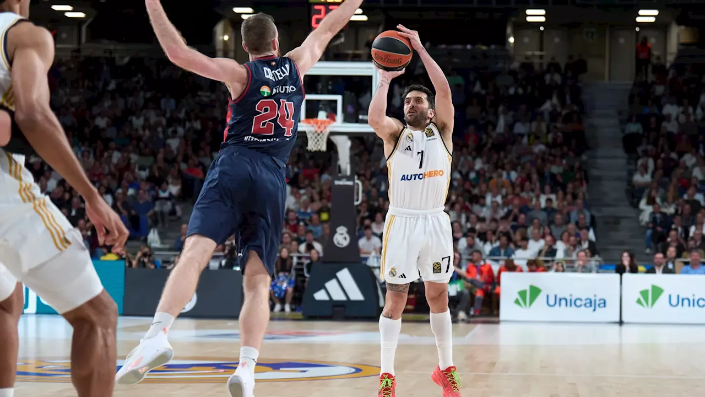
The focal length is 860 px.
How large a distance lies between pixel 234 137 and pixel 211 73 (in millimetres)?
499

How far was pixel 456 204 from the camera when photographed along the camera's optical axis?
20.7 m

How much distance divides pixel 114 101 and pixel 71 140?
7.53ft

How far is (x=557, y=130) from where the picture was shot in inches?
961

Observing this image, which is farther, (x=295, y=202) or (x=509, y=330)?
(x=295, y=202)

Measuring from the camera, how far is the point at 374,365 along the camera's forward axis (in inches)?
350

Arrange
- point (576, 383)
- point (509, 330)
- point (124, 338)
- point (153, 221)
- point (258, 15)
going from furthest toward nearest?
point (153, 221) > point (509, 330) > point (124, 338) > point (576, 383) > point (258, 15)

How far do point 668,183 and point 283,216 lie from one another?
18521 mm

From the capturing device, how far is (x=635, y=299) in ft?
53.8

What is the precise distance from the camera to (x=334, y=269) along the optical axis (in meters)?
15.7

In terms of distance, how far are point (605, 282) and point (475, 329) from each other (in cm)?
356

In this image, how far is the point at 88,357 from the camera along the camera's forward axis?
142 inches

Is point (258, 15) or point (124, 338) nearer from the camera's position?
point (258, 15)

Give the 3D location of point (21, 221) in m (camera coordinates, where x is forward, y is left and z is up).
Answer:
(3.43, 1.32, -0.09)

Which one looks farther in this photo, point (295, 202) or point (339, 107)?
point (295, 202)

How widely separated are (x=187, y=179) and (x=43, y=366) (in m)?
14.9

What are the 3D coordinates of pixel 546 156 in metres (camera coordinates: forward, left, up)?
(23.27, -5.25, 1.14)

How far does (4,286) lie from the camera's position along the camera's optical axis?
3.96 m

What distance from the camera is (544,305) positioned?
1647cm

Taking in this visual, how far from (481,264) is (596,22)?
15.1 m

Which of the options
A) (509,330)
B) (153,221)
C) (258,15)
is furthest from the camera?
(153,221)

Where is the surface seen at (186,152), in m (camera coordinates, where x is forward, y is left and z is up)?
(24.23, 4.69, 1.30)

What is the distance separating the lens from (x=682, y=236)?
762 inches
